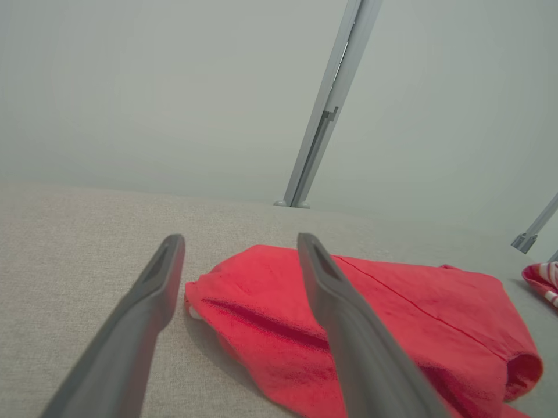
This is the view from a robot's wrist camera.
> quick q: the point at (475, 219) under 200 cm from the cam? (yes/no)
yes
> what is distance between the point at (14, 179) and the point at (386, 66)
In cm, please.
Best guess: 87.1 cm.
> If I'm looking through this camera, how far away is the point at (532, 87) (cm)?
It's about 84.0 cm away.
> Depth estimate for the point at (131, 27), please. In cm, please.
49.7 cm or so.
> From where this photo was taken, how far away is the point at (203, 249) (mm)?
298 mm or so.
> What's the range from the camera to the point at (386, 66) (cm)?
Depth: 69.9 cm.
